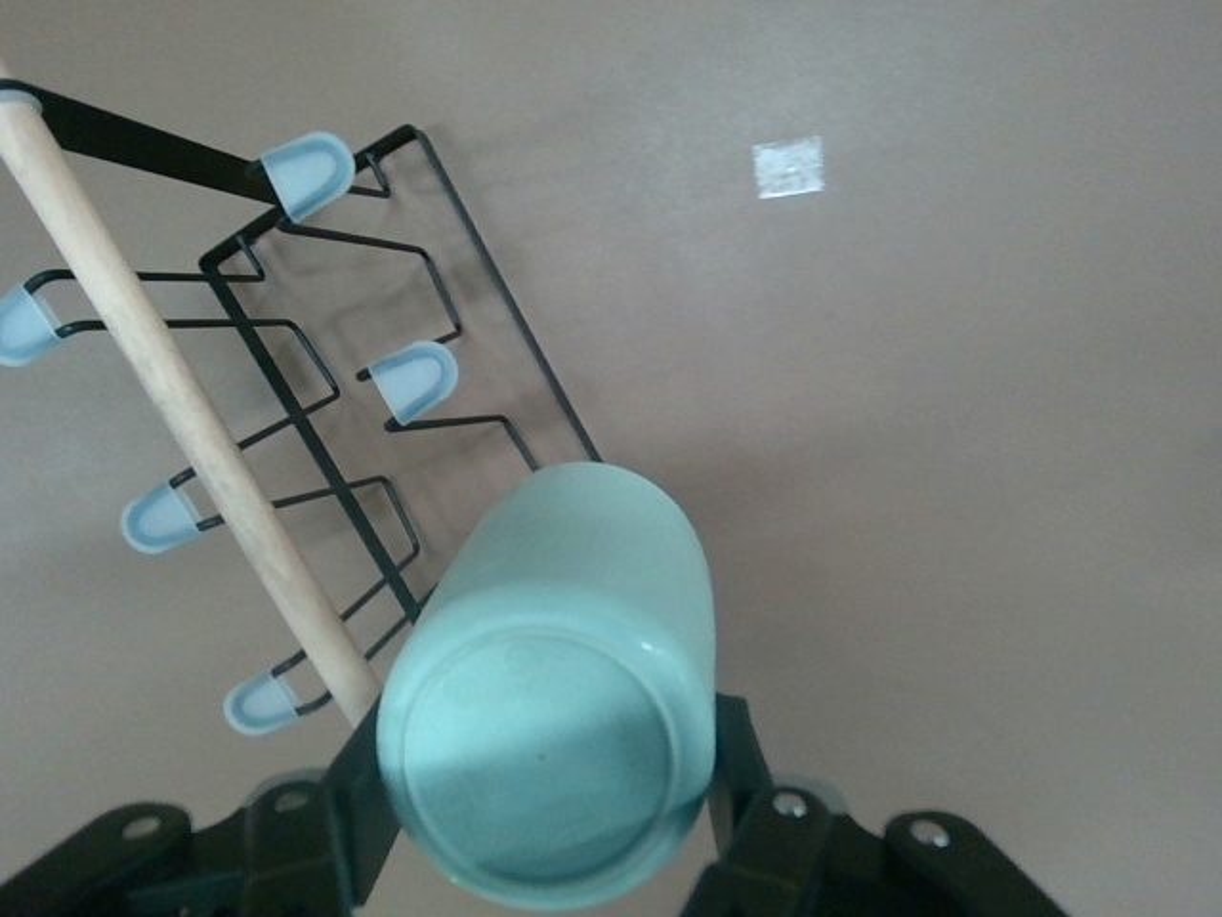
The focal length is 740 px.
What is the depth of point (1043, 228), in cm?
33.2
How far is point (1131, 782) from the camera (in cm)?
38.2
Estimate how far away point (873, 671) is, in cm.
38.4
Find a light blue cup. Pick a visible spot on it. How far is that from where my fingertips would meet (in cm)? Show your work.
Where the fingertips would meet: pixel (567, 730), depth ~ 16.4 cm
Light blue cup: pixel (545, 717), depth ~ 12.1 cm
Ahead = object depth - fingertip depth = 12.1 - 16.4 = -4.3 cm
Right of the fingertips ~ -0.1 cm
Down from the fingertips ~ -1.8 cm
Total distance = sqrt(ahead**2 + right**2 + down**2) = sqrt((-4.3)**2 + (-0.1)**2 + (-1.8)**2) = 4.7 cm
